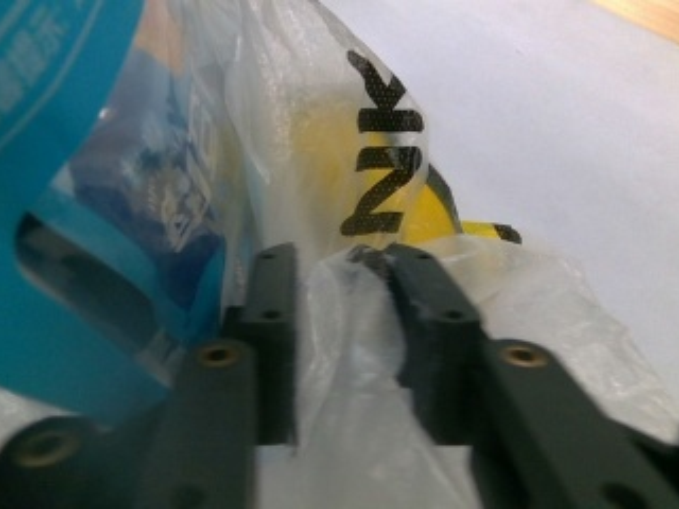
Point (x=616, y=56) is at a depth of 261 mm.
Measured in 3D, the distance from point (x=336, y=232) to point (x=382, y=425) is 65 mm.
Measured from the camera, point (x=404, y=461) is 119 mm away.
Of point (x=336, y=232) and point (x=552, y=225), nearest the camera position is point (x=336, y=232).
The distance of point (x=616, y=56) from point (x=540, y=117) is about 69 mm.
